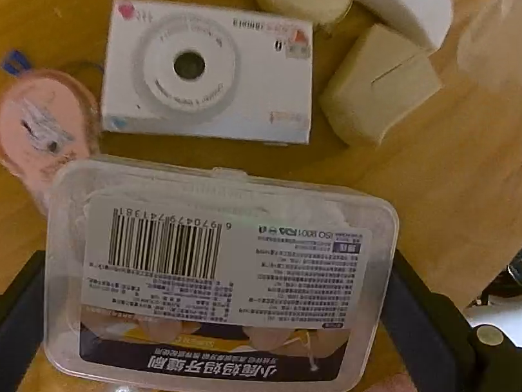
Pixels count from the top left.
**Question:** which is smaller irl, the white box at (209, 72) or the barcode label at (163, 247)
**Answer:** the barcode label

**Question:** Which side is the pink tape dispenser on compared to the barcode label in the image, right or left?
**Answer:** left

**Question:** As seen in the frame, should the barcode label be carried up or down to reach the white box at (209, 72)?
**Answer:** up

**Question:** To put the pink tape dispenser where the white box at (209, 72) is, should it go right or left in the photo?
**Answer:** right

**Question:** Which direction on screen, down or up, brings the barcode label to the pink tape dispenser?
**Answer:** up

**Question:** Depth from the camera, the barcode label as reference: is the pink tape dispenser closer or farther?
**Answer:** farther

